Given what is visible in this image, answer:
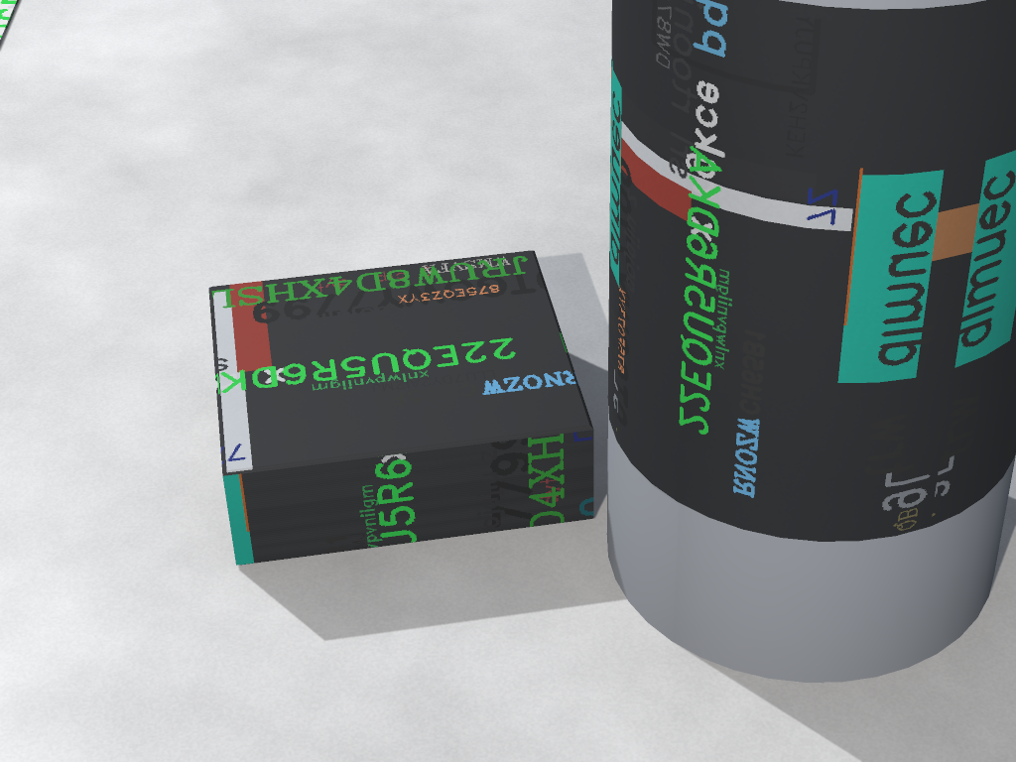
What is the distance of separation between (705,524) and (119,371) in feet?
0.60

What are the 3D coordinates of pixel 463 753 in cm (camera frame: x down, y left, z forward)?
(7.6, 0.9, 38.2)

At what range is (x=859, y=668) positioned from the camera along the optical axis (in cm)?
39.3

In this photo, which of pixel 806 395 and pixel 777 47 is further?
pixel 806 395

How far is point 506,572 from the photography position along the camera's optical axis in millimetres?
424

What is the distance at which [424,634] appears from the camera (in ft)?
1.34

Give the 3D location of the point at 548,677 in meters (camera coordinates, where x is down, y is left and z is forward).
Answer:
(0.063, -0.009, 0.398)

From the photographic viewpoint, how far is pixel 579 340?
0.49 m

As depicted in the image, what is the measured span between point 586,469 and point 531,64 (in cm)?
22.9

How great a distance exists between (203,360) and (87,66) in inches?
7.00

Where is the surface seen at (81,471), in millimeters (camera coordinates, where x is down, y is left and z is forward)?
(22, 104, 457)

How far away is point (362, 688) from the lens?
39.7cm

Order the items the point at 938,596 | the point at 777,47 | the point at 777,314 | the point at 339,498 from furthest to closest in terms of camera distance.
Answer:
1. the point at 339,498
2. the point at 938,596
3. the point at 777,314
4. the point at 777,47

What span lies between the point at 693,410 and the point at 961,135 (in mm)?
78

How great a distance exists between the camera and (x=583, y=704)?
392 mm

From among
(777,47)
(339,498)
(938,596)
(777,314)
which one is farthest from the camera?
(339,498)

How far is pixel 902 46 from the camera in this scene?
305mm

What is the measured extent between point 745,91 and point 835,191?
2.4 centimetres

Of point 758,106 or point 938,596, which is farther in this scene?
point 938,596

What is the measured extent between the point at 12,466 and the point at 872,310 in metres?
0.23

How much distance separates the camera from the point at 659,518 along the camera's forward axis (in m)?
0.39

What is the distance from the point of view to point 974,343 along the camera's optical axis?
34.9 cm
